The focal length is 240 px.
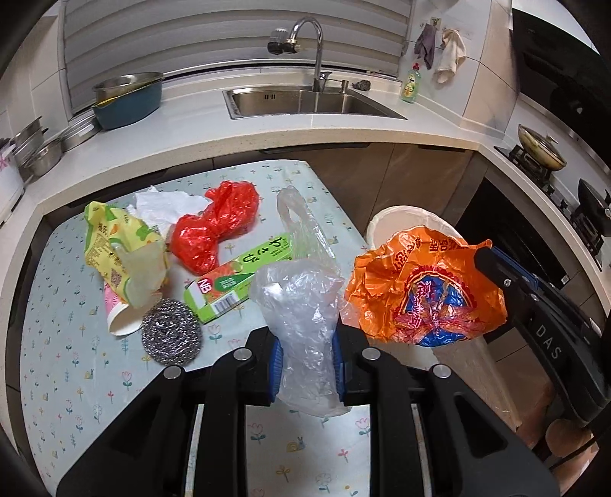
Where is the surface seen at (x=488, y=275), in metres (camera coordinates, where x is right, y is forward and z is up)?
(0.127, 0.127, -0.019)

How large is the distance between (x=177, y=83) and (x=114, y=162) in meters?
0.579

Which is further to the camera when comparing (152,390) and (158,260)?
(158,260)

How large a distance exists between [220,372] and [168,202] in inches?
15.15

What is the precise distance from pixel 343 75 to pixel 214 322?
1.136m

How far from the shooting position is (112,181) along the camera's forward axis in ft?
1.193

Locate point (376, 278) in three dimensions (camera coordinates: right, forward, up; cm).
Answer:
(5.0, 16.2, -2.2)

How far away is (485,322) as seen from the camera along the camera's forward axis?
0.129 metres

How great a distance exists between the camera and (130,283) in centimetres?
17.7

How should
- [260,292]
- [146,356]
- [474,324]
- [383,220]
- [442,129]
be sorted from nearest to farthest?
[260,292] < [474,324] < [146,356] < [383,220] < [442,129]

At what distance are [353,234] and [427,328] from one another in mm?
231

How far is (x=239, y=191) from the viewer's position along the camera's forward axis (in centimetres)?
31.3

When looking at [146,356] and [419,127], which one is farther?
[419,127]

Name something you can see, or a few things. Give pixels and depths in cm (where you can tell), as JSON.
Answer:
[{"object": "paper cup", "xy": [122, 321], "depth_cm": 21.5}, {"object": "red bag", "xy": [214, 226], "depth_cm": 30.1}, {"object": "yellow packet", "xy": [122, 252], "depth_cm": 16.0}, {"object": "green box", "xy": [237, 283], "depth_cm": 26.3}, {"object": "steel scourer", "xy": [172, 335], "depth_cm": 20.0}, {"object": "clear plastic bag", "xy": [306, 325]}]

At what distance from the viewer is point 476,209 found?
33.87 inches

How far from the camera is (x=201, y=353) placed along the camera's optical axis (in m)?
0.225

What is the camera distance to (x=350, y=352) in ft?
0.265

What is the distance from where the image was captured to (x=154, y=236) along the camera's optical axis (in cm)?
23.2
